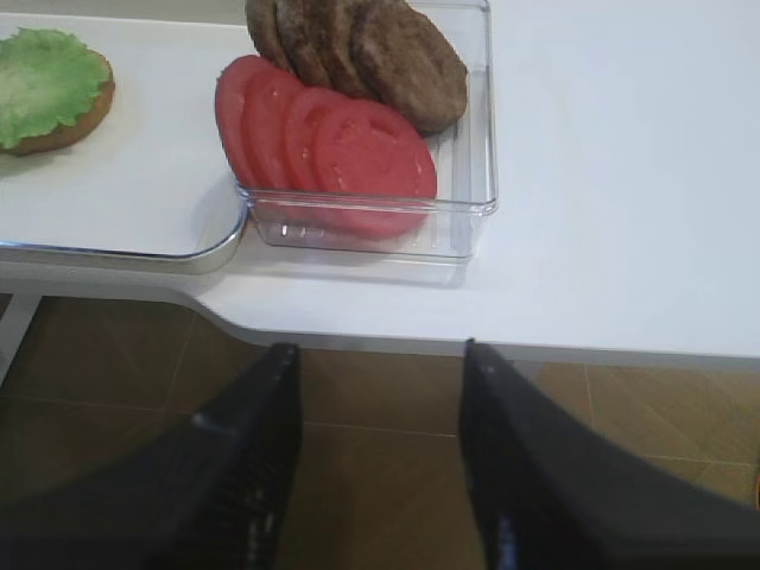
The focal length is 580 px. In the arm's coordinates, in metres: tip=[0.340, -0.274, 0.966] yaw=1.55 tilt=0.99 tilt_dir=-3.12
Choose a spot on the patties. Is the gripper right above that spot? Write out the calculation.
Patties: at (381, 46)
Where the gripper would land: (399, 533)
Gap right in the image ≈ -0.005 m
Gap up in the image ≈ 0.260 m
Image right, in the arm's axes = (cos(yaw), sin(yaw)) = (cos(1.55), sin(1.55)) = (0.021, 1.000)
Image up, in the arm's axes = (-sin(yaw), cos(yaw)) = (-1.000, 0.021)
Move = gap right * image right + gap up * image up = -0.005 * (0.021, 1.000) + 0.260 * (-1.000, 0.021) = (-0.260, 0.000) m
Goal = tip + move = (0.340, -0.274) + (-0.260, 0.000) = (0.080, -0.274) m
Distance to move = sqrt((-0.260)^2 + 0.000^2) = 0.260 m
Lined up (within 0.02 m)? 0.260 >= 0.02, so no
